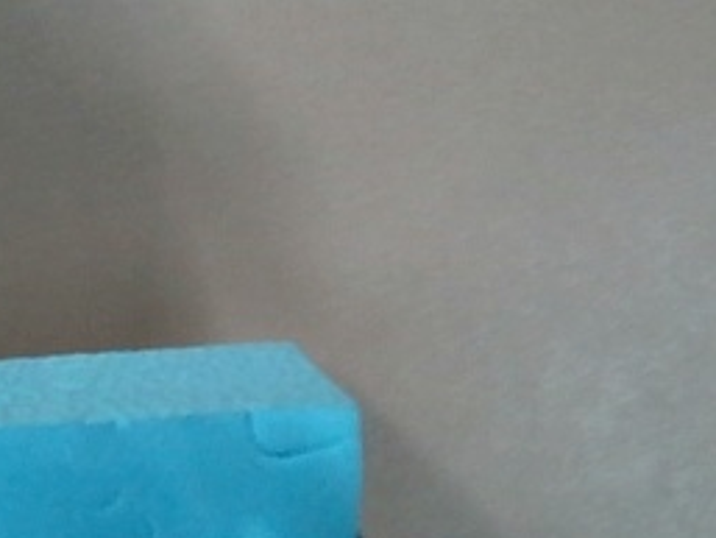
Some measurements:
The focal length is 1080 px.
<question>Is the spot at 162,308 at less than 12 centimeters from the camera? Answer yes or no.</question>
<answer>No.</answer>
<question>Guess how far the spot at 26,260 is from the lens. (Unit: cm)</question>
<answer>Around 22.5 centimeters.</answer>
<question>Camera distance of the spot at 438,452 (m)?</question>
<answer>Around 0.238 meters.</answer>
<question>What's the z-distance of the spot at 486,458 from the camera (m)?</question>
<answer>Around 0.239 meters.</answer>
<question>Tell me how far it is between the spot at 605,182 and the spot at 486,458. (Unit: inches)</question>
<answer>Around 2.5 inches.</answer>
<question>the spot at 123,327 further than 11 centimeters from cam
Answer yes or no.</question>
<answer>Yes.</answer>
